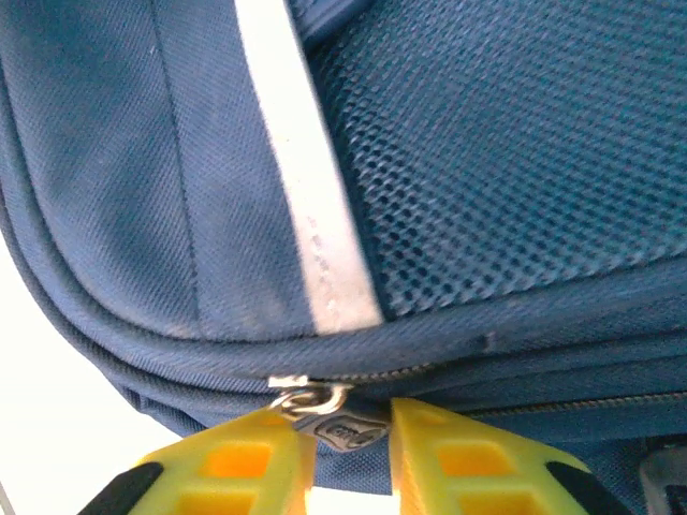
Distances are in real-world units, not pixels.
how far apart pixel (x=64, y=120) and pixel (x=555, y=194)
roughly 95 mm

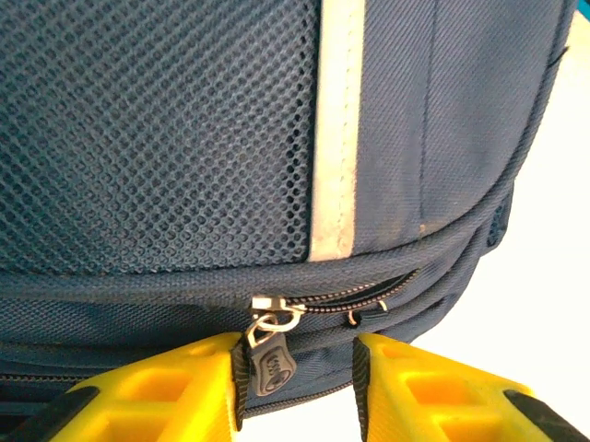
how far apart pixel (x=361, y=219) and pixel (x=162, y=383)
roughly 52 mm

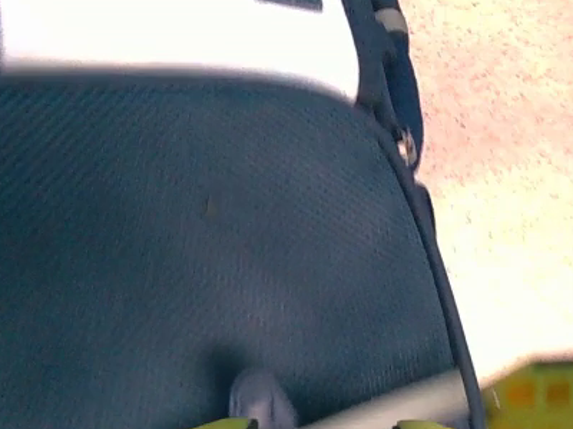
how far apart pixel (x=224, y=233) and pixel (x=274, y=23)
roughly 71 mm

